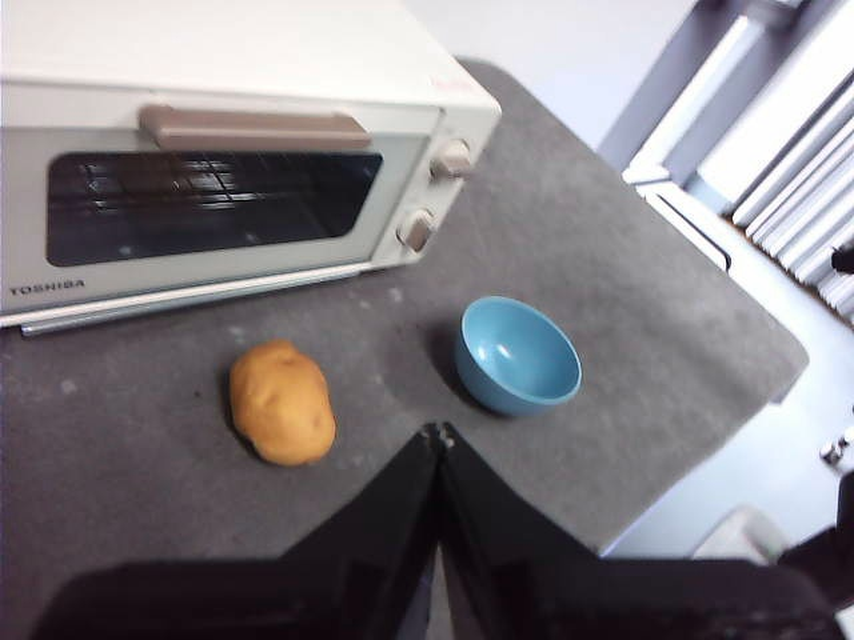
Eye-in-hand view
Question: Are my finger tips less than 0.24 m off from the potato seen at (280, 396)? Reply YES or NO.
Answer: NO.

